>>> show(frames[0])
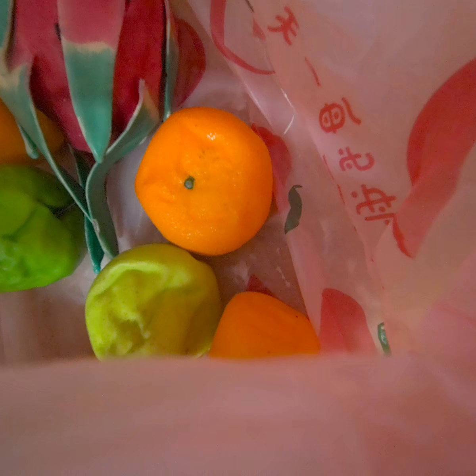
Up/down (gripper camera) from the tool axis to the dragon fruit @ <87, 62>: Up
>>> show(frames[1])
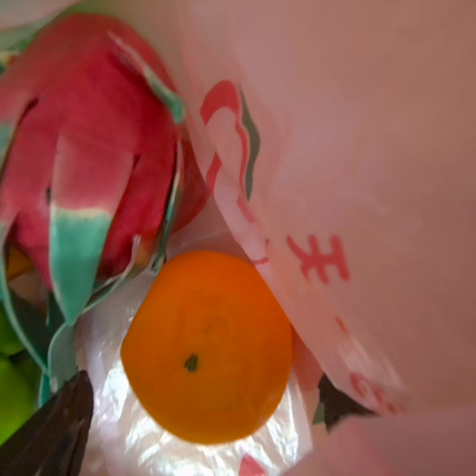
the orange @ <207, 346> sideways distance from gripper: Right 0.1 cm
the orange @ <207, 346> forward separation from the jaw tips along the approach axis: 1.2 cm
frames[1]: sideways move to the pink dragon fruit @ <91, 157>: Left 3.9 cm
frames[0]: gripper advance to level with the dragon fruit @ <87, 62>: 6.9 cm
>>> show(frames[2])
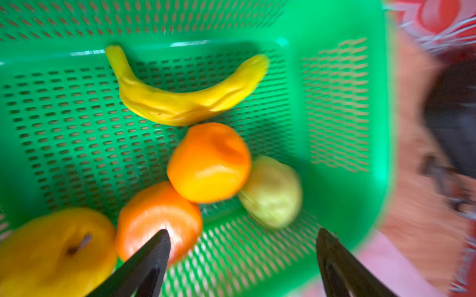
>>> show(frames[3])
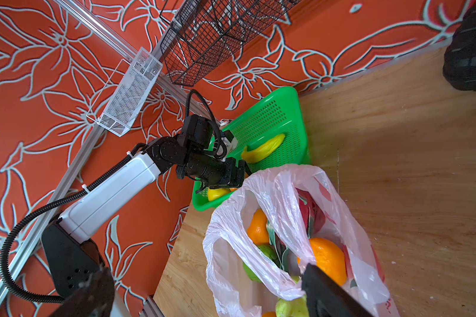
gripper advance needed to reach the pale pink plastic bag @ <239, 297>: 13.1 cm
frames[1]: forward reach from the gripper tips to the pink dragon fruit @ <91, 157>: 3.1 cm
